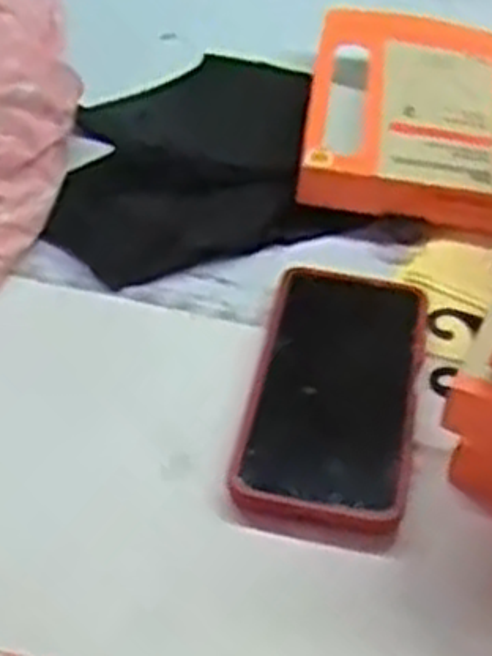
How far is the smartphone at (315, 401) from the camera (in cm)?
56.0
